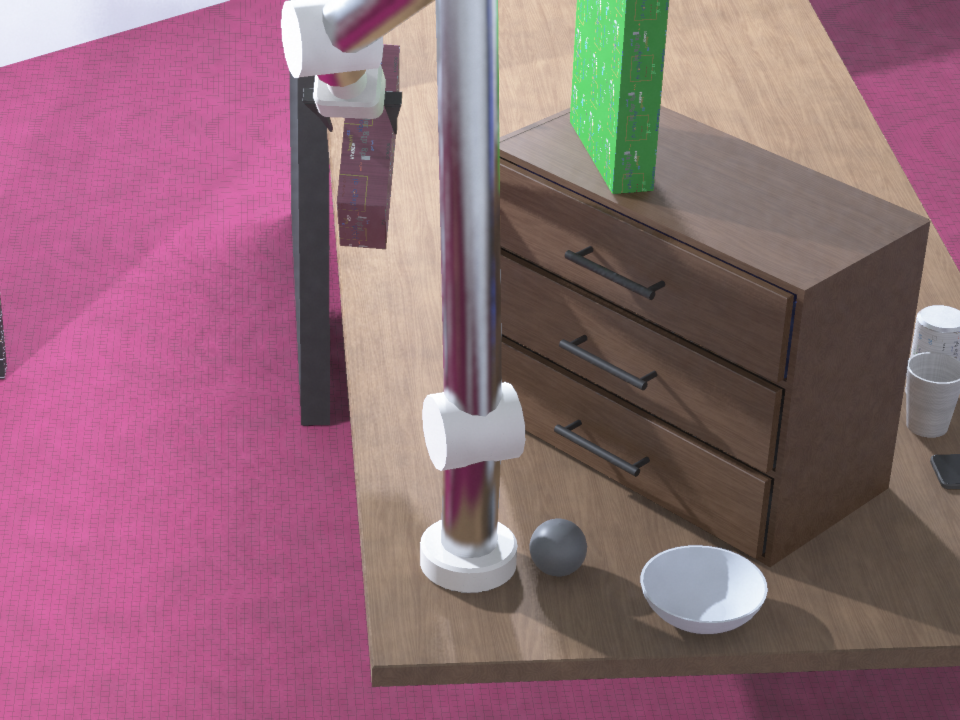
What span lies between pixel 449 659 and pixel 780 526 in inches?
16.92

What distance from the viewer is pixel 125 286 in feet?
14.41

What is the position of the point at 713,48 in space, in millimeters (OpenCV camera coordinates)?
(406, -542, 3898)

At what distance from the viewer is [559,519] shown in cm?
258.3

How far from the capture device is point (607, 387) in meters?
2.70

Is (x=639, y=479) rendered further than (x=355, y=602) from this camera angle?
No

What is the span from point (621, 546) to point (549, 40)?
1475 millimetres

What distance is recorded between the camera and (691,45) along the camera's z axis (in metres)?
3.91

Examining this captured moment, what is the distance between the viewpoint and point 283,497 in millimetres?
3805

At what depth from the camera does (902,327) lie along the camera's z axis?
262.9 cm

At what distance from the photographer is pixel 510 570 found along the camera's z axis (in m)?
2.58

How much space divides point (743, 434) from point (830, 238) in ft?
0.80

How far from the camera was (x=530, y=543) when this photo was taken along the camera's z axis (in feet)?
8.48

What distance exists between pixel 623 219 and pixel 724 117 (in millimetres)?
1134

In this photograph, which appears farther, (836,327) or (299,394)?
(299,394)

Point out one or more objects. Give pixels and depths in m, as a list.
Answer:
- ball (558, 547): 2.556 m
- cup (931, 392): 2.827 m

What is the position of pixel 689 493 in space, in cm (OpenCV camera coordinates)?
(24.9, 15.9, 266.1)

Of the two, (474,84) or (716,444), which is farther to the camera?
(716,444)
